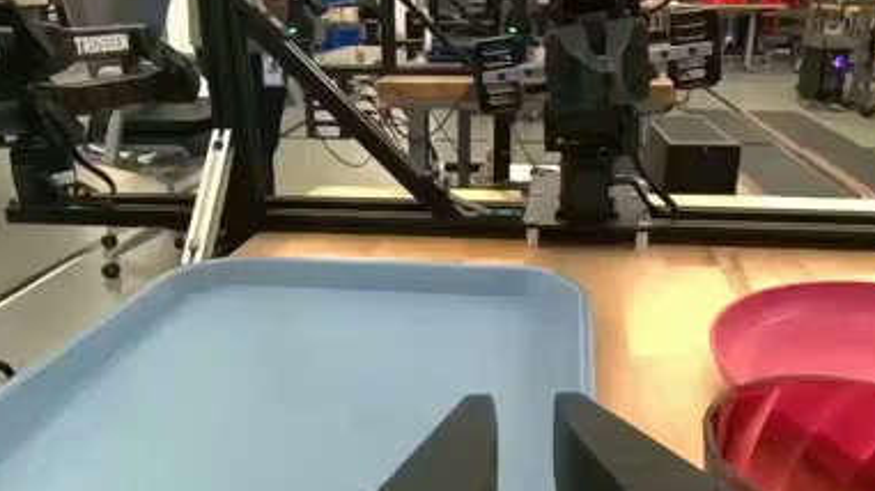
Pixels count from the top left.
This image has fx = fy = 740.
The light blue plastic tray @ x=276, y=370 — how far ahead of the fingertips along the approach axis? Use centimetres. Roughly 36.6 cm ahead of the tips.
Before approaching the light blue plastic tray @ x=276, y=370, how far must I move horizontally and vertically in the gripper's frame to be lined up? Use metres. Go 0.143 m left and 0.167 m down.
